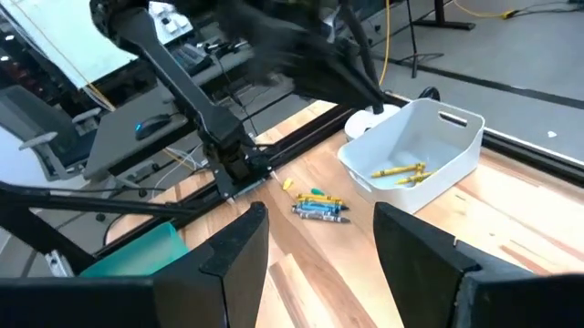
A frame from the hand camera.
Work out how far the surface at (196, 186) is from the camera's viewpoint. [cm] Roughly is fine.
The surface at (196, 186) sits about 73 cm away.
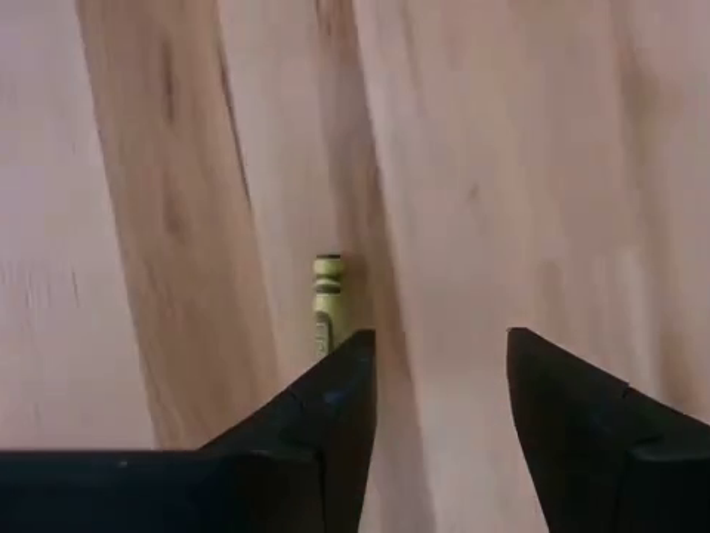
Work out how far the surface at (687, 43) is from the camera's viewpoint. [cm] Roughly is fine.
The surface at (687, 43) sits about 16 cm away.
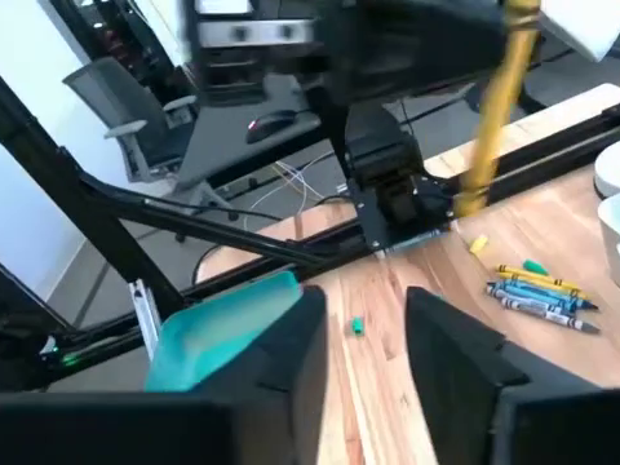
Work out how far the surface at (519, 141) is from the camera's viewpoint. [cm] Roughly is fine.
The surface at (519, 141) sits about 64 cm away.
